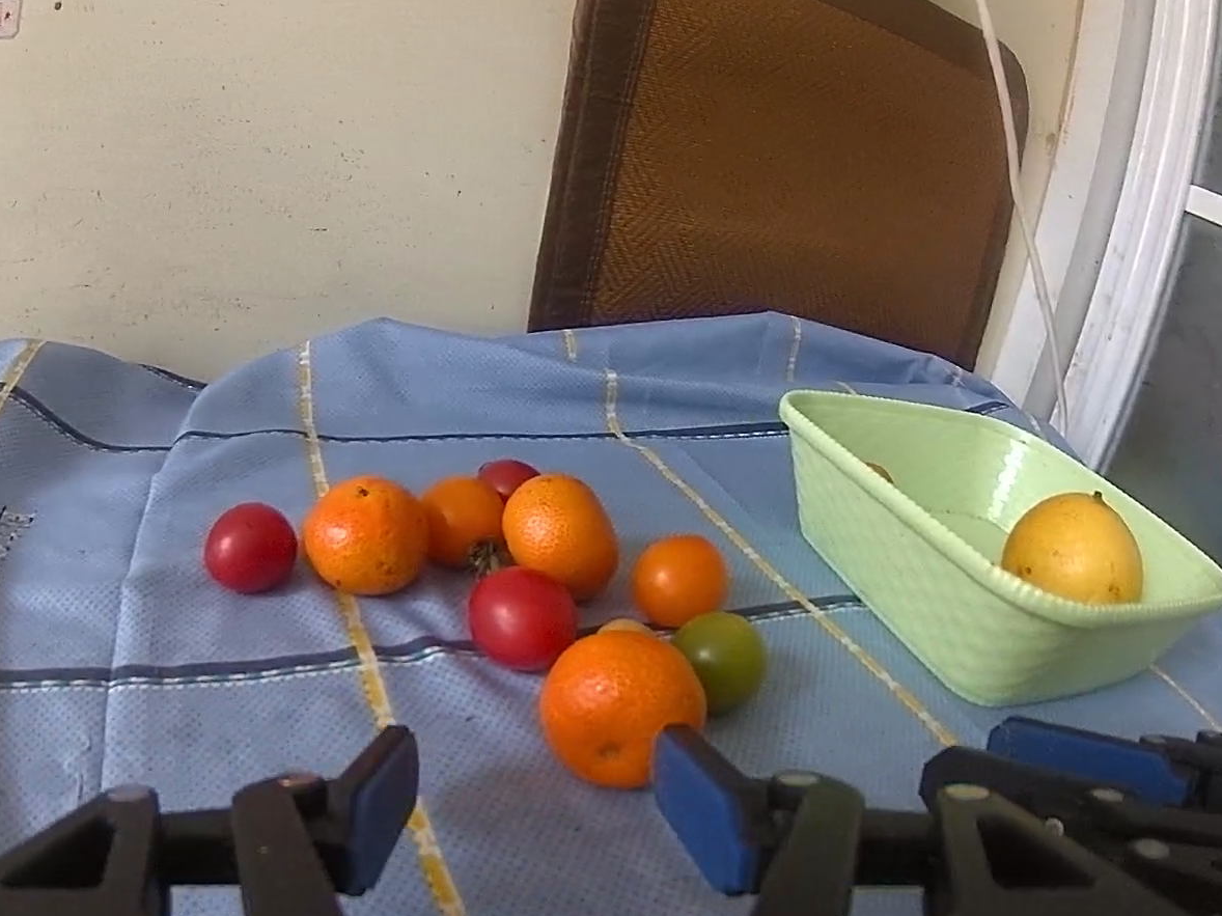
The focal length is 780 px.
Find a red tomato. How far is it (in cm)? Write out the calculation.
Location: (525, 619)
Edges: (500, 662), (543, 575)
Size in pixels = sqrt((543 - 500)**2 + (662 - 575)**2) = 97 px
Actual size ~ 2.6 cm
Distance from the camera = focal length * actual size / size in pixels = 780 * 2.6 / 97 = 20.9 cm
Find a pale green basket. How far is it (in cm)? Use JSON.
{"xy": [917, 549], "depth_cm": 22.6}
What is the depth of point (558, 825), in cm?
16.8
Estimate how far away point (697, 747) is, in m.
0.13
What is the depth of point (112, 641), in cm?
19.3
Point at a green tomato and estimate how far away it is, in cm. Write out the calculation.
Location: (726, 653)
Edges: (703, 615), (748, 699)
Size in pixels = sqrt((748 - 703)**2 + (699 - 615)**2) = 95 px
Actual size ~ 2.6 cm
Distance from the camera = focal length * actual size / size in pixels = 780 * 2.6 / 95 = 21.3 cm
